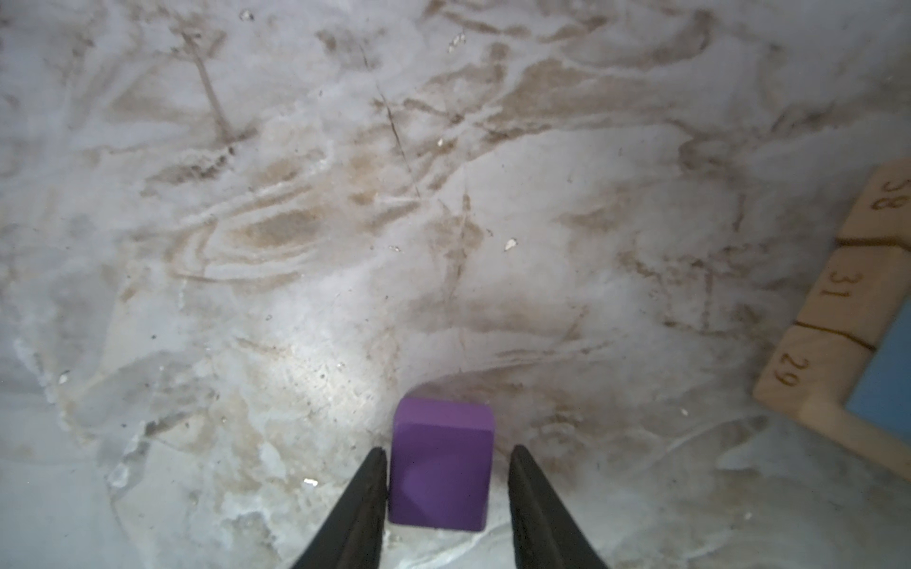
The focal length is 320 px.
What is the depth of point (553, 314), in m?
0.102
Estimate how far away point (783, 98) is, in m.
0.095
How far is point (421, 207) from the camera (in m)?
0.100
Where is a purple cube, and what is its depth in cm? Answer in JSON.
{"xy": [441, 465], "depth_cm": 9.0}
